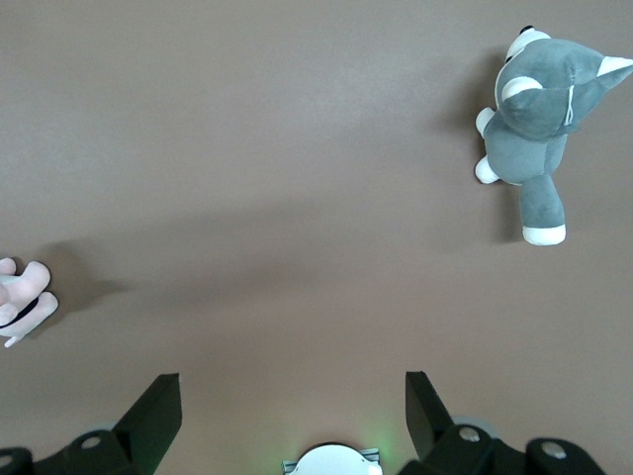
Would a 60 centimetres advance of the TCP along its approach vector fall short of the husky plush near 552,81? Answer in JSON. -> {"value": false}
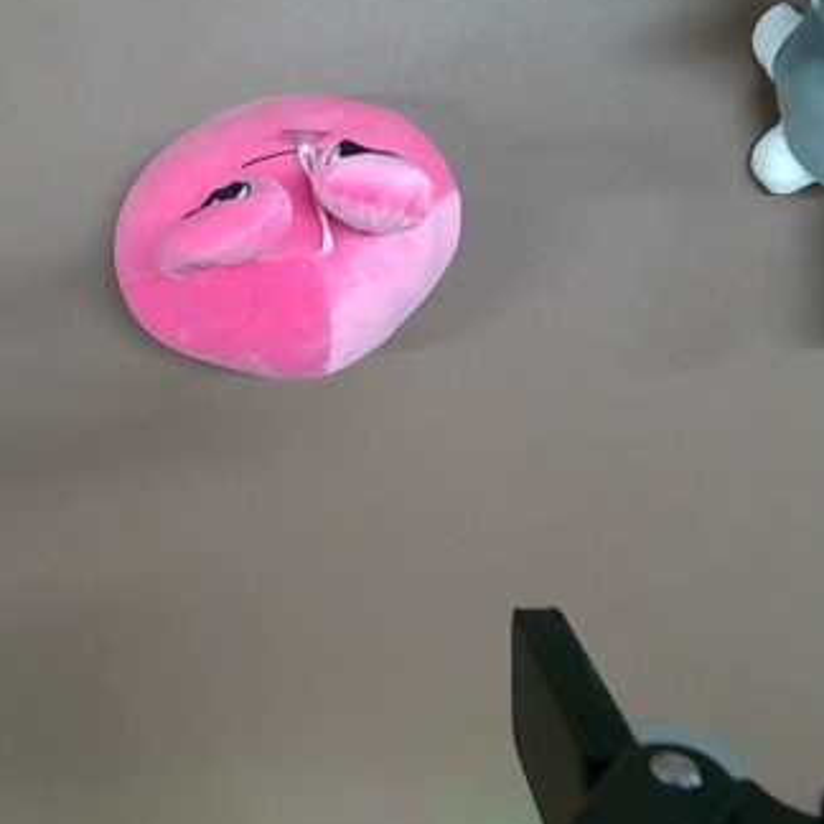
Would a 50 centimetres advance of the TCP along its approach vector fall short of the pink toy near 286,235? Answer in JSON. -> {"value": false}
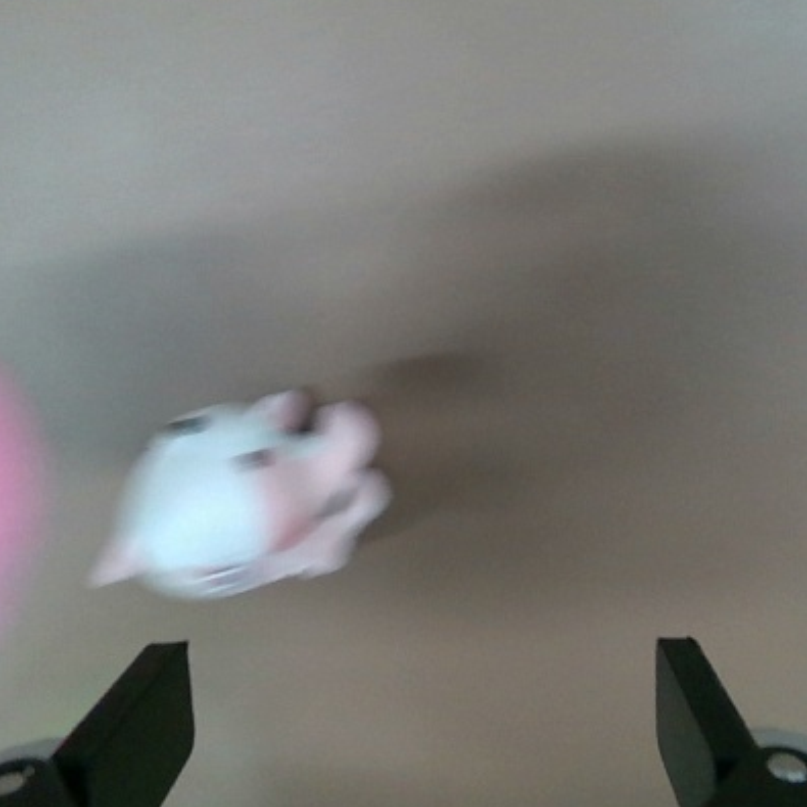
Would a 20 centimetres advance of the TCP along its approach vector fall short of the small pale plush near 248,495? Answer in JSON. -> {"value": true}
